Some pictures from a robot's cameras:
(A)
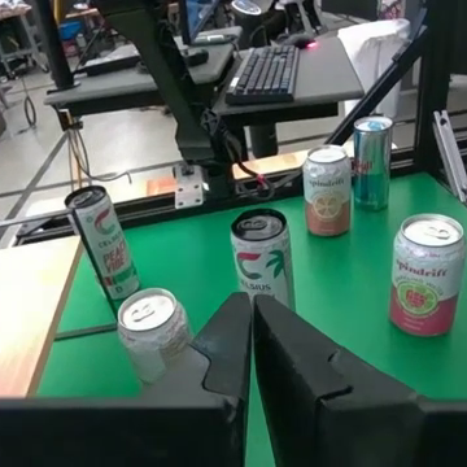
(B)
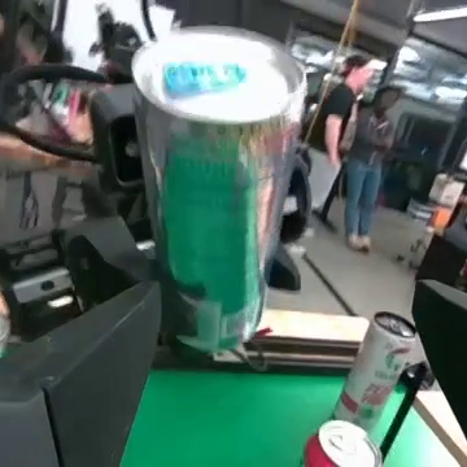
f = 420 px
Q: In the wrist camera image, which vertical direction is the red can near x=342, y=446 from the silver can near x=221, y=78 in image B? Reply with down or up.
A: down
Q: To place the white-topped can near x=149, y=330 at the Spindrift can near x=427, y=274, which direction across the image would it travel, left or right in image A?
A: right
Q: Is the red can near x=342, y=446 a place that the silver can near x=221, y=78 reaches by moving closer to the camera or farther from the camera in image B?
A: farther
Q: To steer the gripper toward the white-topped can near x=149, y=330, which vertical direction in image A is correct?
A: down
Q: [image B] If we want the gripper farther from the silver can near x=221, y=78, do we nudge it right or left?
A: right
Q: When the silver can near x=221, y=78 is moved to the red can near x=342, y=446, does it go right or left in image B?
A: right
